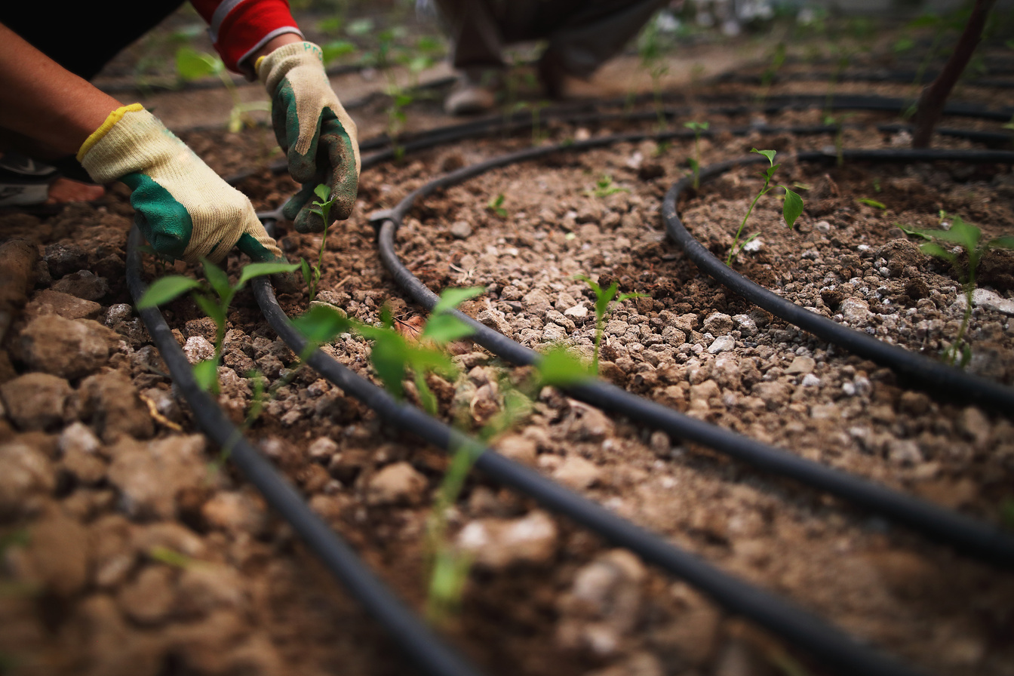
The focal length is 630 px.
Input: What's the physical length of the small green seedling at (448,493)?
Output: 14.9 centimeters
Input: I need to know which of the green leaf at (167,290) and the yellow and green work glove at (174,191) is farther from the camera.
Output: the yellow and green work glove
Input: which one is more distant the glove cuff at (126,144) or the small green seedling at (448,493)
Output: the glove cuff
